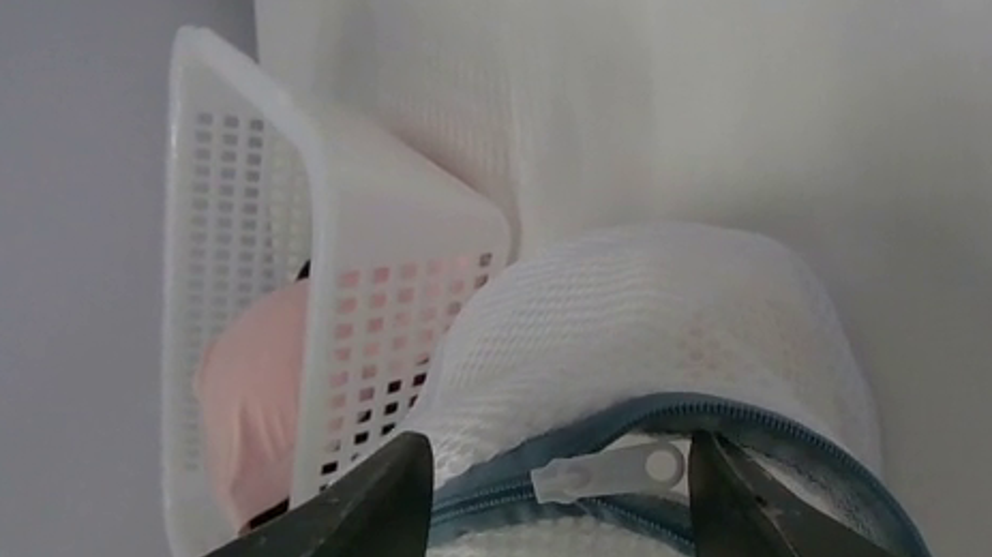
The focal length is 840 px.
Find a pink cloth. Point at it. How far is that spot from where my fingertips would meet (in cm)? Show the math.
Where the fingertips would meet: pixel (559, 447), depth ≈ 14.9 cm
Pink cloth: pixel (249, 367), depth ≈ 41.4 cm
Forward = object depth - fingertip depth = 41.4 - 14.9 = 26.5 cm
Right of the fingertips ≈ -16.0 cm
Down from the fingertips ≈ -0.3 cm
Total distance = √(forward² + right² + down²) = √(26.5² + (-16.0)² + (-0.3)²) = 31.0 cm
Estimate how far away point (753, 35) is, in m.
0.263
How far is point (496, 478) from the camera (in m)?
0.152
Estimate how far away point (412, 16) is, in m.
0.460
